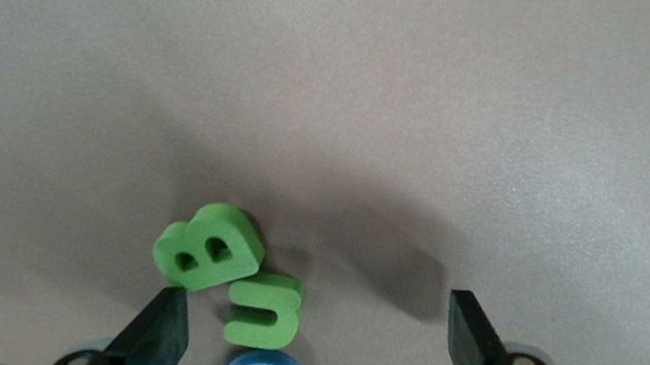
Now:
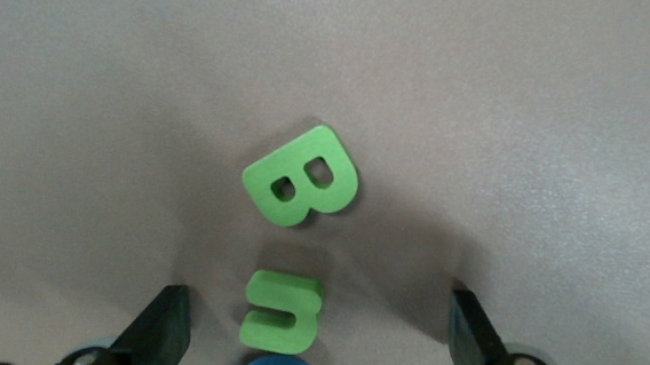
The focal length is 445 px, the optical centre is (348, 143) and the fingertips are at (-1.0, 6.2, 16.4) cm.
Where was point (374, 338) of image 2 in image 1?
[353, 330]
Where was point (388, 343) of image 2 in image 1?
[366, 335]
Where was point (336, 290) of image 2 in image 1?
[316, 285]
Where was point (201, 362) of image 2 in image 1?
[188, 359]
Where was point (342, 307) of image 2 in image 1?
[322, 301]
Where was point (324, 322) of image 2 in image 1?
[304, 317]
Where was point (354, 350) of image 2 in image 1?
[334, 342]
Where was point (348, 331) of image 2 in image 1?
[328, 324]
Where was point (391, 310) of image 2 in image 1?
[370, 302]
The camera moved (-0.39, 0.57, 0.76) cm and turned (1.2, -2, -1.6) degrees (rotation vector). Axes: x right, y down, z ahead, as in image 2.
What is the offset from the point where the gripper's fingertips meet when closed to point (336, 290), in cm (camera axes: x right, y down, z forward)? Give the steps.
Match in image 1: (316, 285)
Lens distortion: small, but the parallax is too slight for a reliable depth
Depth by eye ~ 14.4 cm
Right of the camera = (x - centre x) * depth / focal length = (336 - 348) * 14.4 / 445 = -0.4 cm
Down from the camera = (y - centre y) * depth / focal length = (290 - 143) * 14.4 / 445 = 4.8 cm
Offset = (right, down, depth) - fingertips = (-0.4, 4.8, 14.4) - (-1.0, 6.2, 16.4) = (0.6, -1.4, -2.0) cm
Would the fingertips close on that exact spot? maybe
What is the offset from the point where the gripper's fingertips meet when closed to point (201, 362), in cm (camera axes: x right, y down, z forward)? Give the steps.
Match in image 1: (188, 359)
Lens distortion: small
Corrected for the turn = (188, 359) rotated by (-1.2, 2, 1.6) degrees = (198, 364)
Parallax in x = 198 - 201 = -3 px, too small to triangulate
Depth by eye ~ 14.9 cm
Right of the camera = (x - centre x) * depth / focal length = (201 - 348) * 14.9 / 445 = -4.9 cm
Down from the camera = (y - centre y) * depth / focal length = (362 - 143) * 14.9 / 445 = 7.3 cm
Offset = (right, down, depth) - fingertips = (-4.9, 7.3, 14.9) - (-1.0, 6.2, 16.4) = (-3.9, 1.1, -1.5) cm
Would the fingertips close on that exact spot? maybe
